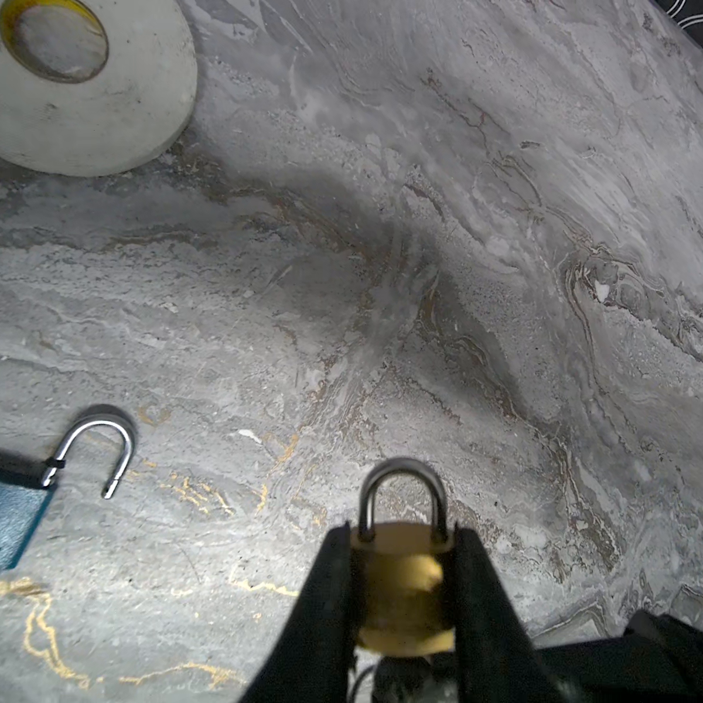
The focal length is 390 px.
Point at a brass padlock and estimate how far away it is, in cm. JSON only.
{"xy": [401, 552], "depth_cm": 8.0}
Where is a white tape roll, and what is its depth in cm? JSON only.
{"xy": [96, 125], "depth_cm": 19.5}
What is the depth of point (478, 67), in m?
0.317
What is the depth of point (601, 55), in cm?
38.6
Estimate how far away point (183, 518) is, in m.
0.217
